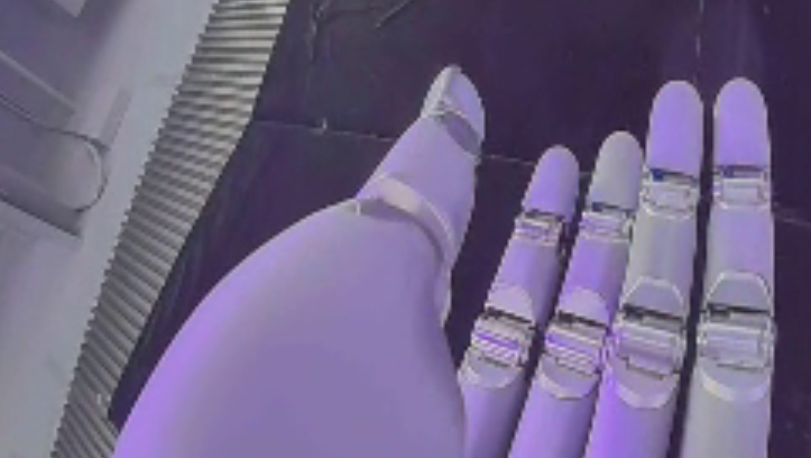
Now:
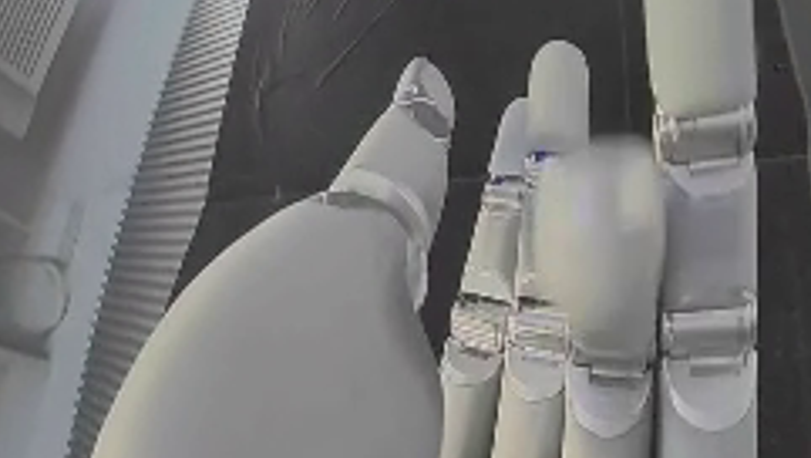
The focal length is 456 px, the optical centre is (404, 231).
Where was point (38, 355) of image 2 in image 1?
[70, 230]
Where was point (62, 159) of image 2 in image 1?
[113, 44]
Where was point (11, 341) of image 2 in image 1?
[45, 213]
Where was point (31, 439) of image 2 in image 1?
[52, 312]
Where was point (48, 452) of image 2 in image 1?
[67, 328]
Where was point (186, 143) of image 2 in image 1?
[239, 53]
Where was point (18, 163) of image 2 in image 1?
[69, 41]
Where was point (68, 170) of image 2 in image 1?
[119, 56]
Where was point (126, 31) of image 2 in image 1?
out of view
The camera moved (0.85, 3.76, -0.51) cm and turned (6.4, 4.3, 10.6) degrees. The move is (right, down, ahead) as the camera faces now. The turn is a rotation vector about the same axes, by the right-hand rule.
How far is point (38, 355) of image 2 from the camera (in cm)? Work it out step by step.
Same point in image 1: (70, 230)
Lens distortion: too large to triangulate
Depth by eye ≈ 134.6 cm
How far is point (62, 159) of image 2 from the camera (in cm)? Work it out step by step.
Same point in image 1: (113, 44)
Lens distortion: too large to triangulate
Depth by eye ≈ 158.9 cm
